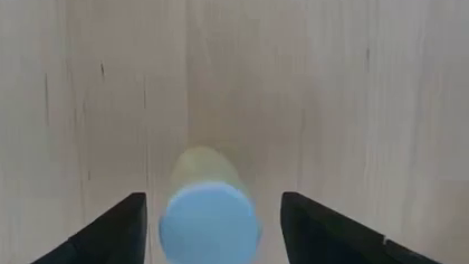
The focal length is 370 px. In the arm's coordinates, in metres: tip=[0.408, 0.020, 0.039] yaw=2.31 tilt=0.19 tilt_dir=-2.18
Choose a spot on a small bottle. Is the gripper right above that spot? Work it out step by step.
Small bottle: pixel (208, 222)
Going straight down, the gripper lands at: (217, 210)
Error right in the image ~ -0.003 m
Error up in the image ~ 0.000 m
Image right, in the arm's axes = (cos(yaw), sin(yaw)) = (cos(2.31), sin(2.31)) = (-0.674, 0.739)
Image up, in the arm's axes = (-sin(yaw), cos(yaw)) = (-0.739, -0.674)
Move = error right * image right + error up * image up = -0.003 * (-0.674, 0.739) + 0.000 * (-0.739, -0.674) = (0.002, -0.002) m
New position = tip + move = (0.408, 0.020) + (0.002, -0.002) = (0.410, 0.018) m
Distance to move = sqrt(0.002**2 + (-0.002)**2) = 0.003 m
Lined up (within 0.02 m)? 0.003 < 0.02, so yes
